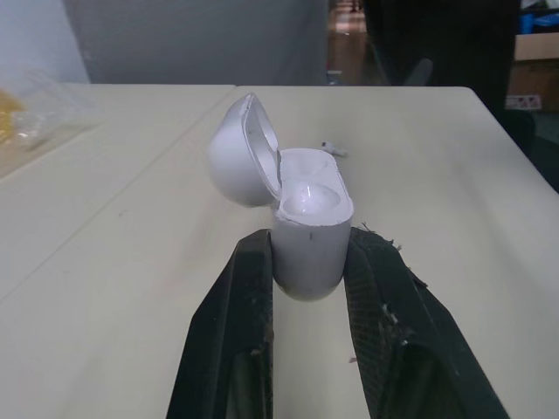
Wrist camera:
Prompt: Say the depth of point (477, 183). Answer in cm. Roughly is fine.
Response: 31

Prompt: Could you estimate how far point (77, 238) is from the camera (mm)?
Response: 268

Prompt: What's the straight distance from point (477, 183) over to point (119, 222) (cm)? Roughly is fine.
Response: 31

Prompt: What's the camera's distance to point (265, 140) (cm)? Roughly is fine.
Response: 9

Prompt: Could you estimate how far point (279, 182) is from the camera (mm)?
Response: 86

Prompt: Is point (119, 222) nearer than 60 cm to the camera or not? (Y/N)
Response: Y.

